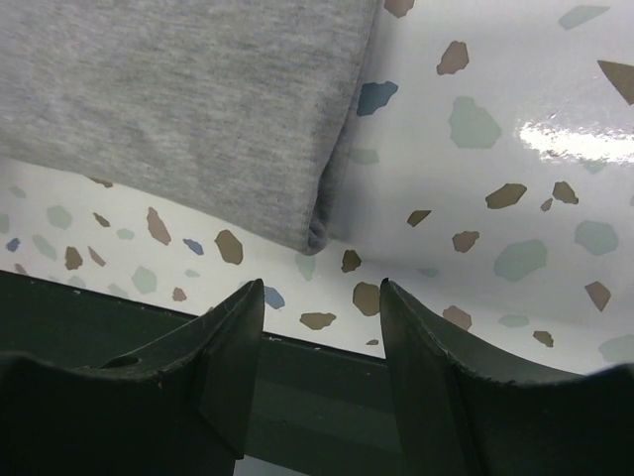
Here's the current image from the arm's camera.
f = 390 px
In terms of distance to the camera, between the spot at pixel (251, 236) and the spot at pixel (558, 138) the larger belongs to the spot at pixel (251, 236).
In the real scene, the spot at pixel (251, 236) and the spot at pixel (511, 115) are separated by 11.8 centimeters, point to point.
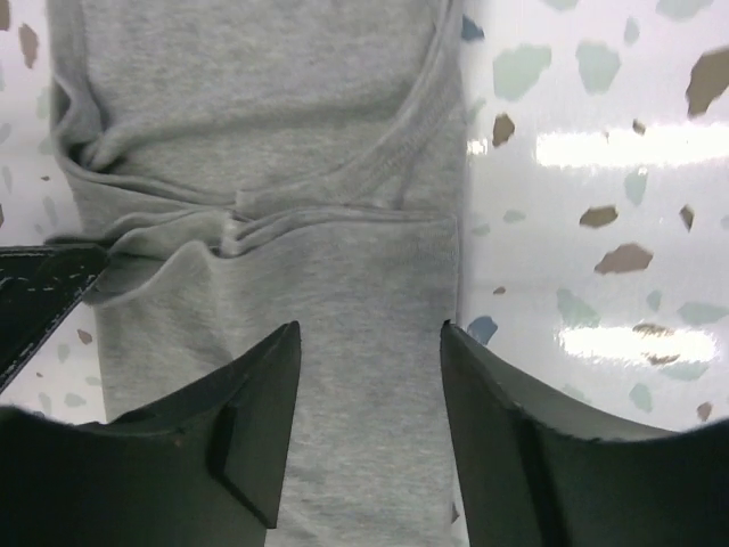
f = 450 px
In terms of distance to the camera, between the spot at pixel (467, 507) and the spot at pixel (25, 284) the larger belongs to the spot at pixel (25, 284).
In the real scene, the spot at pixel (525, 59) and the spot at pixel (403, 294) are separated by 10.7 centimeters, point to point.
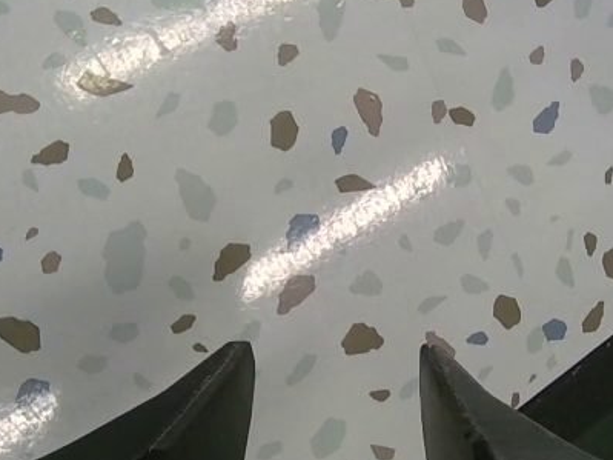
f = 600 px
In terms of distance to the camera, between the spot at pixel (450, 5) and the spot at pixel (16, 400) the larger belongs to the spot at pixel (450, 5).
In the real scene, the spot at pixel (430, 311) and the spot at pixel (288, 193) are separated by 8.8 centimeters, point to point.
